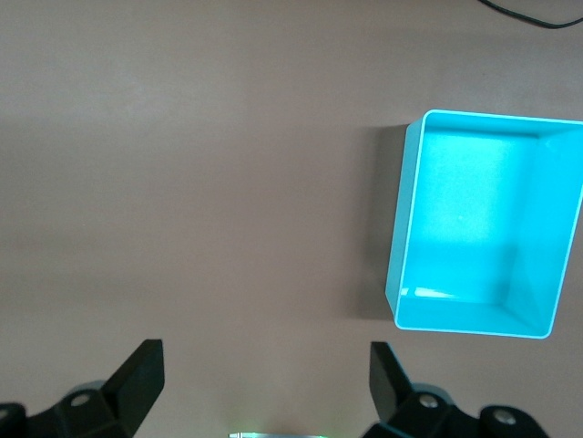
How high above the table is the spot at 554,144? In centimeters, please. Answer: around 3.8 centimeters
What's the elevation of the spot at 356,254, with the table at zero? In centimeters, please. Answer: around 0.0 centimeters
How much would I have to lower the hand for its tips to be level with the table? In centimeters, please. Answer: around 44.4 centimeters
